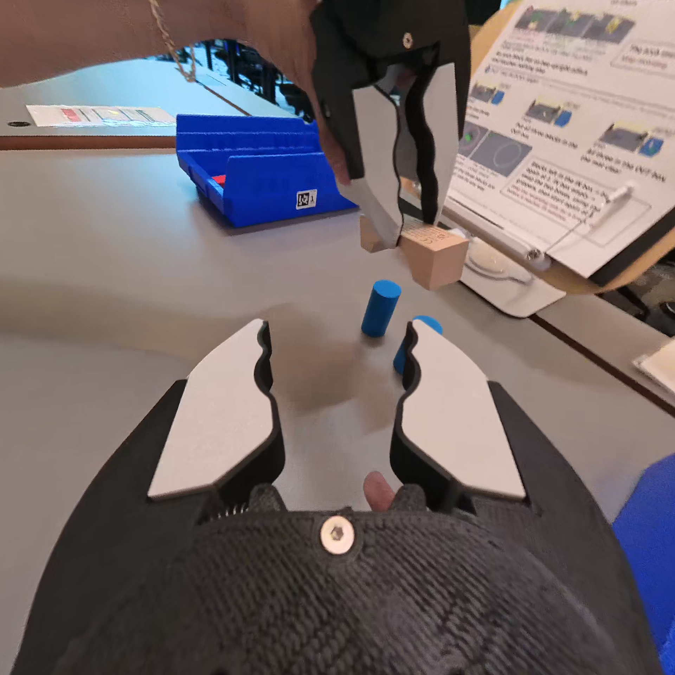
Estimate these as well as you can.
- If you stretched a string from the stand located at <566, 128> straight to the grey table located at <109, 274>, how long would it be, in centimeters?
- approximately 53.6 cm
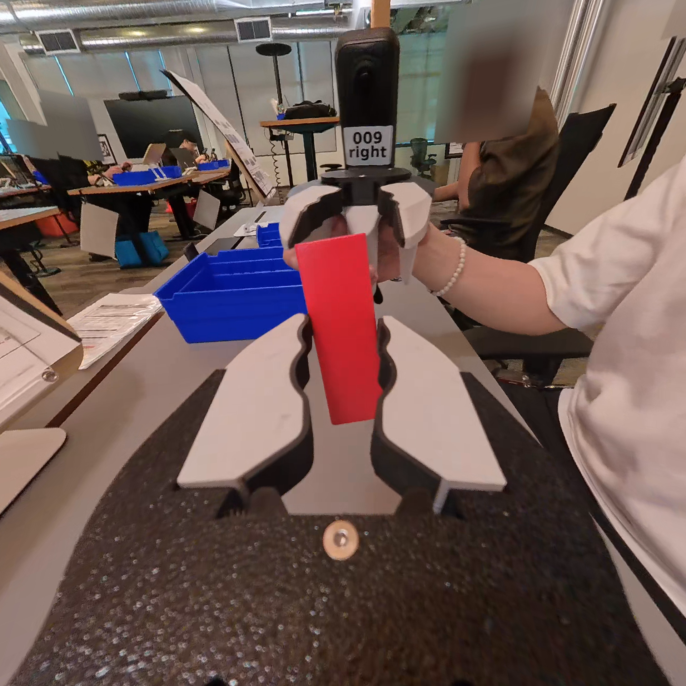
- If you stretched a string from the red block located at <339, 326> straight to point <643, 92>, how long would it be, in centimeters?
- approximately 373.2 cm
